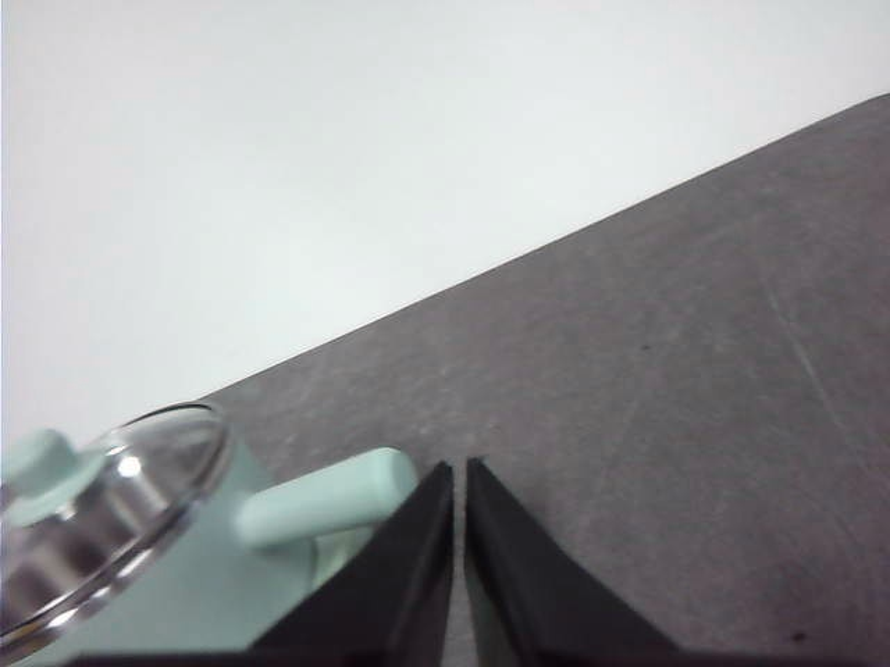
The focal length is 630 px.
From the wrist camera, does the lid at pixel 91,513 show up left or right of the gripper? It's left for the lid at pixel 91,513.
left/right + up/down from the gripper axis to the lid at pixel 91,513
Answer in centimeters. You'd move 17.2 centimetres to the left and 11.5 centimetres down.
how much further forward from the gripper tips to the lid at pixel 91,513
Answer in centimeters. Estimated 14.1 centimetres.
